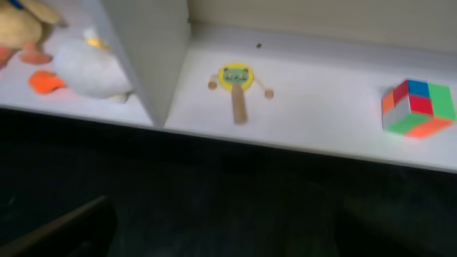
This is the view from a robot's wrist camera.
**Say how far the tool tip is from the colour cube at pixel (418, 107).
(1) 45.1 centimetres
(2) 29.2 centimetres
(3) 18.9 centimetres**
(2) 29.2 centimetres

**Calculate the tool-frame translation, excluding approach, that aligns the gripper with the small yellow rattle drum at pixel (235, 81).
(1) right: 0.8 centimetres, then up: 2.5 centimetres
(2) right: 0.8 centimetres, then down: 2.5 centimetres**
(2) right: 0.8 centimetres, then down: 2.5 centimetres

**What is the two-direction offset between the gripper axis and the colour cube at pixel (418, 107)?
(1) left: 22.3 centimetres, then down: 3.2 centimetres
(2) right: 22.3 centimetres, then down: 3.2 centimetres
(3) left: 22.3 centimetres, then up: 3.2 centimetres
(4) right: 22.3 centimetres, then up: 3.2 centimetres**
(2) right: 22.3 centimetres, then down: 3.2 centimetres

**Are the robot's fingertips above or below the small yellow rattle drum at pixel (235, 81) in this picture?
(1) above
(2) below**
(2) below

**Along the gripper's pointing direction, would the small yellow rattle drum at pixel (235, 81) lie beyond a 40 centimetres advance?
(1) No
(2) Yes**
(1) No

